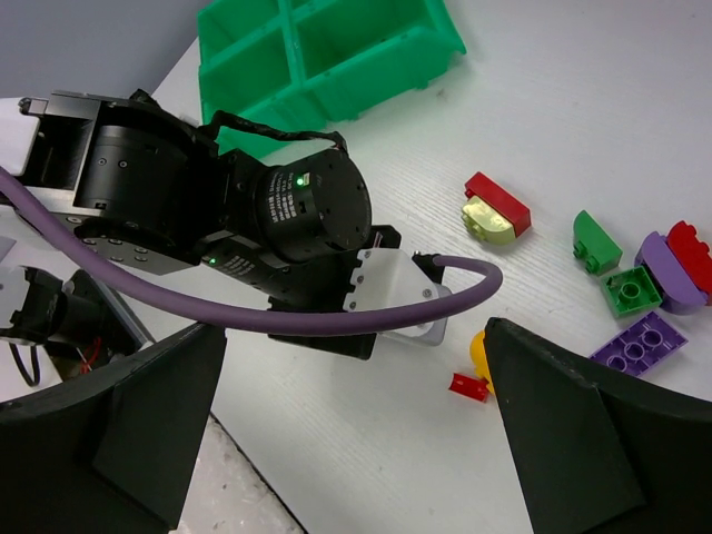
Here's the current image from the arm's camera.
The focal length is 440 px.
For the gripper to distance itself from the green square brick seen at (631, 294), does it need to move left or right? left
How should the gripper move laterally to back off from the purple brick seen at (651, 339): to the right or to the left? left
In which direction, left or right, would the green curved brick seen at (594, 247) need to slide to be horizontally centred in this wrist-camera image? left
